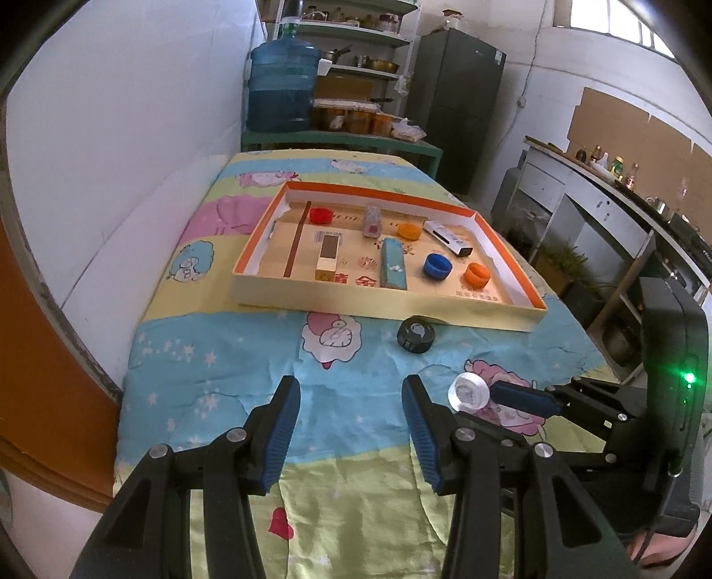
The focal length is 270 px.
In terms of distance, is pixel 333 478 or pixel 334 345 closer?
pixel 333 478

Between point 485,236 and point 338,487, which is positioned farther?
point 485,236

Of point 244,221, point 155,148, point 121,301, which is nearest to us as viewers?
point 121,301

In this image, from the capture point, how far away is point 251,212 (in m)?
0.34

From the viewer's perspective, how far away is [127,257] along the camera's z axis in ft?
0.56

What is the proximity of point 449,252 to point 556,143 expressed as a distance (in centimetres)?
198.4

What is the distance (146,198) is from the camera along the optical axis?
0.638ft

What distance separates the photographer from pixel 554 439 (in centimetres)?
16.1

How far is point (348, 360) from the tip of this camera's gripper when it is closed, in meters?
0.06

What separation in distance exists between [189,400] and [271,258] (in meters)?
0.16

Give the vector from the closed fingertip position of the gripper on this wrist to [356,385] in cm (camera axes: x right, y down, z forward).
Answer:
(0.3, 1.6, 5.2)

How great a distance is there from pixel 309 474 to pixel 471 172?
2.51 meters

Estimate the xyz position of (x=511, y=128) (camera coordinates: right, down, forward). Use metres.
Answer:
(1.318, -1.501, 1.588)

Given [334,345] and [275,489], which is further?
[334,345]

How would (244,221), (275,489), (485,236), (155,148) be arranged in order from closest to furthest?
(275,489), (155,148), (244,221), (485,236)

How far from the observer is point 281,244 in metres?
0.28

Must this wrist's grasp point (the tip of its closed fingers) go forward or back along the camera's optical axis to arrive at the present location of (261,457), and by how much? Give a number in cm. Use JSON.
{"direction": "back", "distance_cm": 6.2}

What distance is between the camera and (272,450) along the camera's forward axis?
0.07m

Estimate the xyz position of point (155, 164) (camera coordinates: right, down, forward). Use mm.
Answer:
(-208, -155, 203)

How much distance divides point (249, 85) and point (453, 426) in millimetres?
1113

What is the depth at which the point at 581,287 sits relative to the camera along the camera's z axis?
949mm

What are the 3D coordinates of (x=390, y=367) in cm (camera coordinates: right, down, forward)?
(2.8, 4.1, 19.7)

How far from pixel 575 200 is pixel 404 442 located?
54.95 inches

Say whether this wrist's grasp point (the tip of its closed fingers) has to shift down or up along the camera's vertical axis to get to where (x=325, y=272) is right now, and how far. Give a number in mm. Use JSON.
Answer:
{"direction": "up", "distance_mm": 69}

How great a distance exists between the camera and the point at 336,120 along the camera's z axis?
0.88 m

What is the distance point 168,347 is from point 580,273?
156.4 centimetres

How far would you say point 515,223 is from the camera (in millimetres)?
1385
